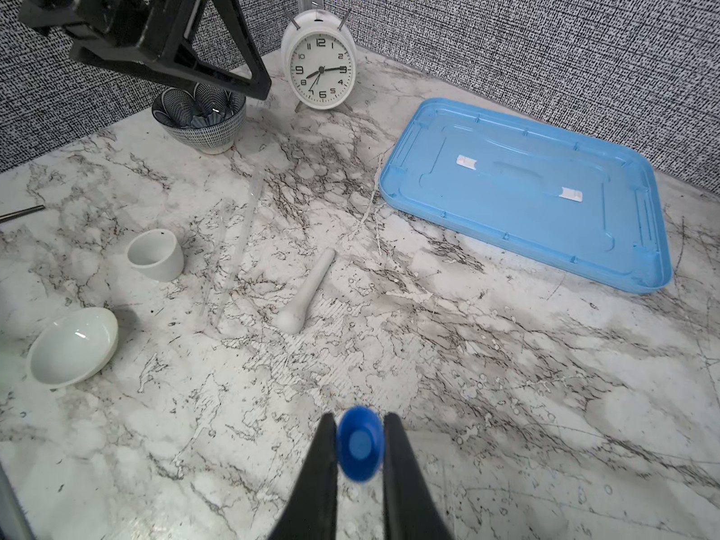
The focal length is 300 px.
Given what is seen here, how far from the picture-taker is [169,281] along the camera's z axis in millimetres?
313

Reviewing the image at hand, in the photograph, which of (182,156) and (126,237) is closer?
(126,237)

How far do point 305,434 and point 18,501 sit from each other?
20.0cm

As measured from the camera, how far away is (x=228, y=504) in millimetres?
221

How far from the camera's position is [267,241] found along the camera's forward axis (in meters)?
0.344

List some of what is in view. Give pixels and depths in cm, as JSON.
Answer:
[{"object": "blue-capped tube", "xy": [359, 444], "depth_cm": 8.7}]

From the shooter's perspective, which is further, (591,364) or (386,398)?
(591,364)

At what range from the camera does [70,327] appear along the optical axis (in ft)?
0.878

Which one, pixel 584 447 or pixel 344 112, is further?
pixel 344 112

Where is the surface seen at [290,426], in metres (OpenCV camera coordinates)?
(-0.056, 0.117, 0.248)

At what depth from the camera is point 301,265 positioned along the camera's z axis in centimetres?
32.8

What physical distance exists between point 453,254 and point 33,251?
459 mm

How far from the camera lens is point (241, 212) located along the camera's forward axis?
366mm

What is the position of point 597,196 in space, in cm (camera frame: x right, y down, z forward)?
(31.0, -9.0, 38.9)

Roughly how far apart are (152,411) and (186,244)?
162 mm

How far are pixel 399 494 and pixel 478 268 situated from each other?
299mm

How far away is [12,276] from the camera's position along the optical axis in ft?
1.021

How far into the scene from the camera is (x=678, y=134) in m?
0.428
